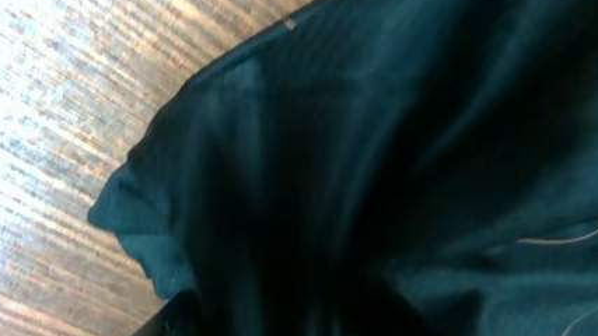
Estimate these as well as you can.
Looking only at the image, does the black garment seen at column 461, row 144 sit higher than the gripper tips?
Yes

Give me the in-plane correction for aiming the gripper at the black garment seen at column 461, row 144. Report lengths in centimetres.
Right: 3.6 cm, then up: 3.3 cm

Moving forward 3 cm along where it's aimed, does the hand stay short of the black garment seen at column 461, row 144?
No

